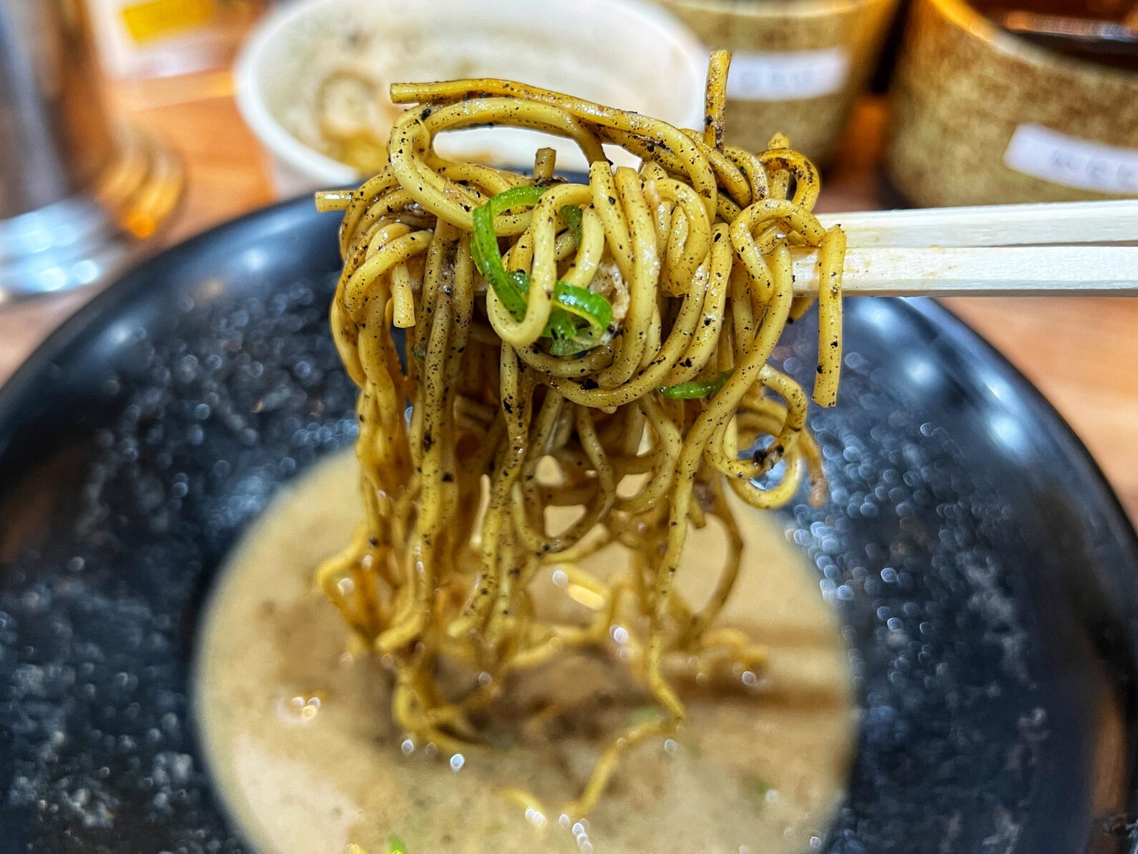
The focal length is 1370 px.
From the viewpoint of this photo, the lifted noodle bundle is 23.9 cm away.
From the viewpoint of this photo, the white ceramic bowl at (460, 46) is 38.9 cm away.
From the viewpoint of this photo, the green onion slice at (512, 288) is 22.6 cm away.
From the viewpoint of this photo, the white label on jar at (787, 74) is 36.7 cm away.
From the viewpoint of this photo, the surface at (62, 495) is 28.9 cm away.
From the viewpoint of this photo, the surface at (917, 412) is 31.1 cm away.
